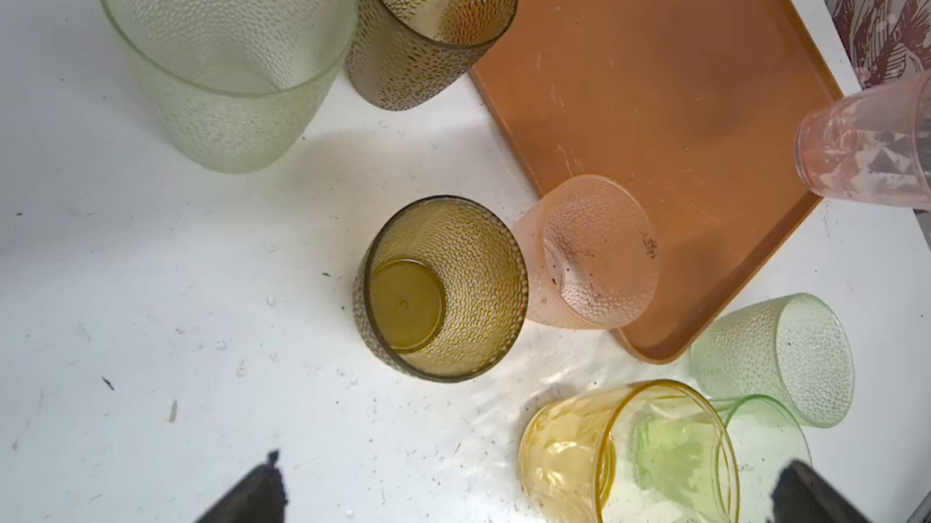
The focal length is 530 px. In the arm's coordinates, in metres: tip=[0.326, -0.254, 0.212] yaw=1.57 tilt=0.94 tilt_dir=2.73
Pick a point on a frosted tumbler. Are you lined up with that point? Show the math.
Frosted tumbler: pixel (884, 145)
Going straight down, the gripper lands at: (327, 438)
Offset right in the image ≈ 0.244 m
Offset up in the image ≈ 0.133 m
Image right, in the arm's axes = (cos(yaw), sin(yaw)) = (cos(1.57), sin(1.57)) = (0.001, 1.000)
Image up, in the arm's axes = (-sin(yaw), cos(yaw)) = (-1.000, 0.001)
Move = offset right · image right + offset up · image up = 0.244 · (0.001, 1.000) + 0.133 · (-1.000, 0.001) = (-0.133, 0.244) m
Target = tip + move = (0.326, -0.254) + (-0.133, 0.244) = (0.193, -0.010) m
Length of the move = √((-0.133)² + 0.244²) = 0.278 m
Lined up (within 0.02 m)? 0.278 ≥ 0.02, so no
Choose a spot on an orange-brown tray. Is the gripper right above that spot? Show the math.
Orange-brown tray: pixel (653, 76)
Going straight down, the gripper lands at: (327, 438)
Offset right in the image ≈ 0.221 m
Offset up in the image ≈ 0.244 m
Image right, in the arm's axes = (cos(yaw), sin(yaw)) = (cos(1.57), sin(1.57)) = (0.001, 1.000)
Image up, in the arm's axes = (-sin(yaw), cos(yaw)) = (-1.000, 0.001)
Move = offset right · image right + offset up · image up = 0.221 · (0.001, 1.000) + 0.244 · (-1.000, 0.001) = (-0.244, 0.221) m
Target = tip + move = (0.326, -0.254) + (-0.244, 0.221) = (0.082, -0.033) m
Length of the move = √((-0.244)² + 0.221²) = 0.329 m
Lined up (within 0.02 m)? 0.329 ≥ 0.02, so no
